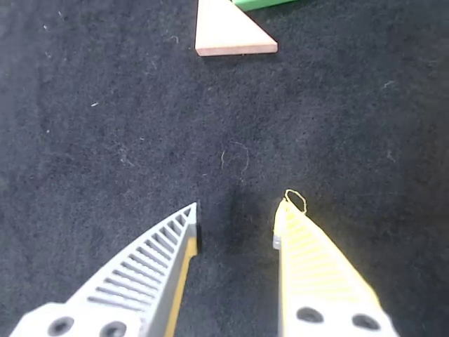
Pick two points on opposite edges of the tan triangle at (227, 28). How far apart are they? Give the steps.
True size ≈ 3.0 cm
Endpoints: (196, 28), (261, 28)
Size in the image = 261 - 196 = 65 px
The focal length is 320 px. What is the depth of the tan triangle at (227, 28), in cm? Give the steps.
Depth = focal length * true size / size in the image = 320 * 3.0 / 65 = 14.8 cm
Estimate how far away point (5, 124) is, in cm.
17.8
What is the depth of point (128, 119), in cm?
16.0
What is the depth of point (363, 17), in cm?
13.6
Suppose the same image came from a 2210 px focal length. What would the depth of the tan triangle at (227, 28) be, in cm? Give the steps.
Depth = focal length * true size / size in the image = 2210 * 3.0 / 65 = 102.0 cm
